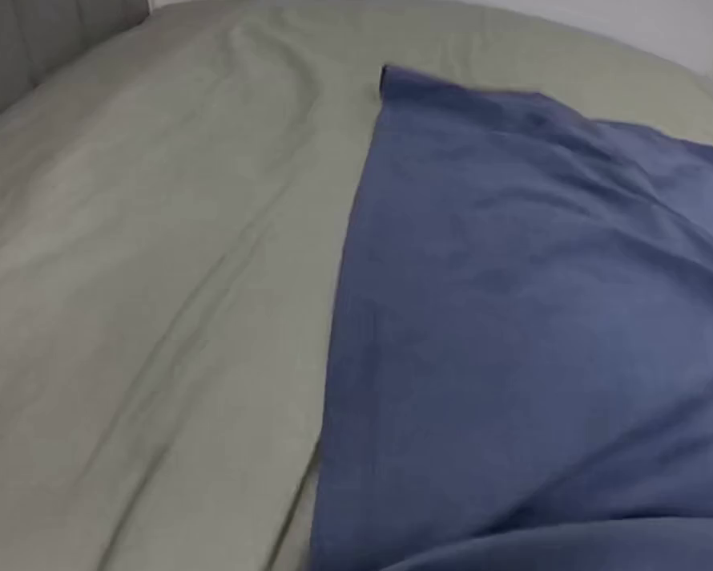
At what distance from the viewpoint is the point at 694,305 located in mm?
217

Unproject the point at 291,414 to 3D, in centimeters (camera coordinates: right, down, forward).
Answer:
(-2.5, 4.8, 16.7)

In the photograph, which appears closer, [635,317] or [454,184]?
[635,317]

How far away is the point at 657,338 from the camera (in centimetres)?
19.8

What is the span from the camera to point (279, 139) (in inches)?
12.85

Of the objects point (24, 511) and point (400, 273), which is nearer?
point (24, 511)

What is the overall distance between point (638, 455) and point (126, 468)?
204 mm

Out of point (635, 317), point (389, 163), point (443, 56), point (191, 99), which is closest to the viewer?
point (635, 317)

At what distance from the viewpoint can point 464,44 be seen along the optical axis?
570mm

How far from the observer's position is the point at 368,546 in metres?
0.130

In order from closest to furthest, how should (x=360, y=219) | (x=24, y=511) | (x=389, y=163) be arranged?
(x=24, y=511) → (x=360, y=219) → (x=389, y=163)

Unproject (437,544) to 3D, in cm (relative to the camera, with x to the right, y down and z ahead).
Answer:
(2.8, 8.3, 13.0)

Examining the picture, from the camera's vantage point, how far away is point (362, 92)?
40.1cm

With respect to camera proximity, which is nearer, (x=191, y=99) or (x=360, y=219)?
(x=360, y=219)

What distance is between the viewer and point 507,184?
0.930ft

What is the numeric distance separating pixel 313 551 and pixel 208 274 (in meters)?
0.143

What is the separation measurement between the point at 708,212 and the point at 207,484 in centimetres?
39.8

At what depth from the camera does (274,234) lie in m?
0.244

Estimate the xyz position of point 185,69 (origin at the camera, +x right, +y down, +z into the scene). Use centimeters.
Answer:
(-18.5, -25.5, 46.8)

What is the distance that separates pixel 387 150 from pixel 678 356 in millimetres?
222

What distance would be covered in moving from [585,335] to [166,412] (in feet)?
0.624

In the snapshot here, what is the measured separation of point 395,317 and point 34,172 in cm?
32.0

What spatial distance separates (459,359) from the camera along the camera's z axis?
18.7 centimetres
